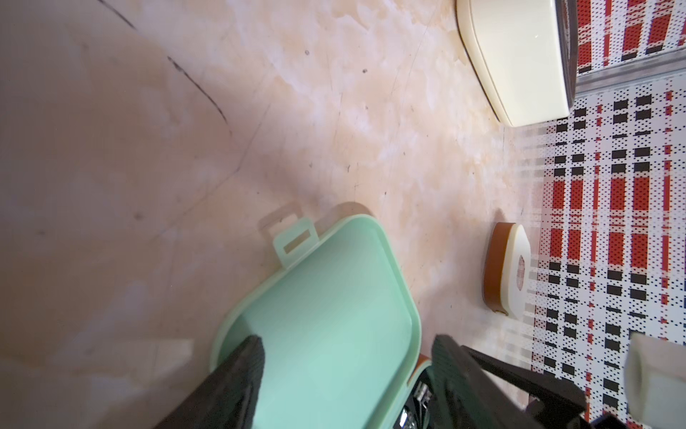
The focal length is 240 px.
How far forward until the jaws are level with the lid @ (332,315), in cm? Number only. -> 2.8
